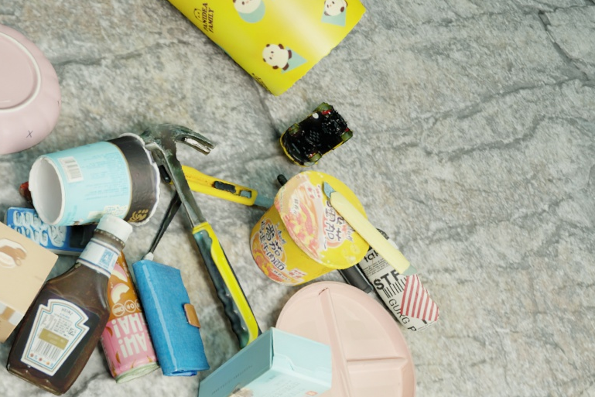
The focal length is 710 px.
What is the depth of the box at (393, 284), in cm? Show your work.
Edge pixels: (368, 249), (429, 325)
Real span ≈ 14.1 cm
Apparent span = √((429 − 368)² + (325 − 249)²) = 97 px
Distance from the camera = focal length × real span ÷ apparent span = 710 × 14.1 ÷ 97 = 103.2 cm
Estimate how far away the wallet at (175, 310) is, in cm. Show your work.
Edge pixels: (152, 260), (187, 375)
Real span ≈ 13.9 cm
Apparent span = √((187 − 152)² + (375 − 260)²) = 120 px
Distance from the camera = focal length × real span ÷ apparent span = 710 × 13.9 ÷ 120 = 82.2 cm
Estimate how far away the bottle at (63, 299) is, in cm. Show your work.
Edge pixels: (120, 219), (31, 383)
Real span ≈ 20.0 cm
Apparent span = √((120 − 31)² + (383 − 219)²) = 187 px
Distance from the camera = focal length × real span ÷ apparent span = 710 × 20.0 ÷ 187 = 75.9 cm
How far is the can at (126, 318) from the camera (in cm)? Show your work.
Edge pixels: (118, 258), (153, 371)
Real span ≈ 13.4 cm
Apparent span = √((153 − 118)² + (371 − 258)²) = 118 px
Distance from the camera = focal length × real span ÷ apparent span = 710 × 13.4 ÷ 118 = 80.6 cm
